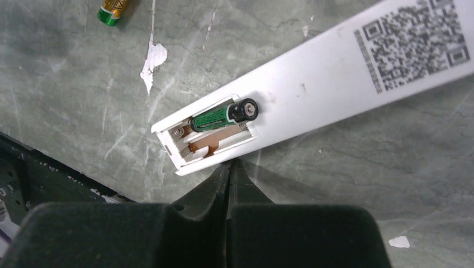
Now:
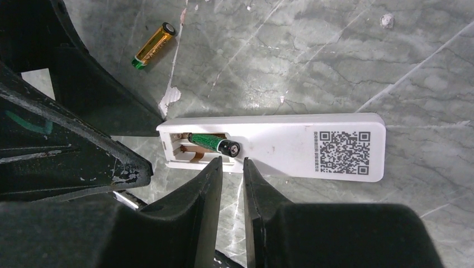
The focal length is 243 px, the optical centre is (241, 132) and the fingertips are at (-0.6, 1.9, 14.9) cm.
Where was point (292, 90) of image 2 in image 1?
[320, 14]
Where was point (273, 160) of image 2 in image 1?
[308, 105]
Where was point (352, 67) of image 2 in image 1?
out of view
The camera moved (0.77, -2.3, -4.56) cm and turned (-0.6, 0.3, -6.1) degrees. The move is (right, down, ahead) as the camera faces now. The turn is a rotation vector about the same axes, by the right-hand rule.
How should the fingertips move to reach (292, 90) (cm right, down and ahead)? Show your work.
Same point in image 1: (320, 14)
Lens distortion: small
Without the rotation = (320, 14) rotated by (0.6, -0.3, 6.1) degrees = (331, 20)
Parallax in y = 20 − 90 = -70 px
Pixels from centre = 20 − 132 = -112 px
Depth = (focal length × move down − pixels from centre × move ahead) ÷ parallax = (243 × (-2.3) − (-112) × (-4.56)) ÷ (-70) = (-558.9 − 510.72) ÷ (-70) = -1069.62 ÷ (-70) = 15.3 cm
Right of the camera = (x − centre x) × depth ÷ focal length = (292 − 241) × 15.3 ÷ 243 = 3.2 cm
Down from the camera = (y − centre y) × depth ÷ focal length = (90 − 132) × 15.3 ÷ 243 = -2.6 cm
From the fingertips = (right, down, depth) − fingertips = (3.2, -2.6, 15.3) − (-0.6, 1.9, 14.9) = (3.8, -4.5, 0.4) cm
Between the fingers? no
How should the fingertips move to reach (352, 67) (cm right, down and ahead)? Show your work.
Same point in image 1: out of view, so can't triangulate
Estimated depth ≈ 13.5 cm
Right of the camera = (x − centre x) × depth ÷ focal length = (352 − 241) × 13.5 ÷ 243 = 6.2 cm
Down from the camera = (y − centre y) × depth ÷ focal length = (67 − 132) × 13.5 ÷ 243 = -3.6 cm
From the fingertips = (right, down, depth) − fingertips = (6.2, -3.6, 13.5) − (-0.6, 1.9, 14.9) = (6.8, -5.5, -1.4) cm
Between the fingers? no
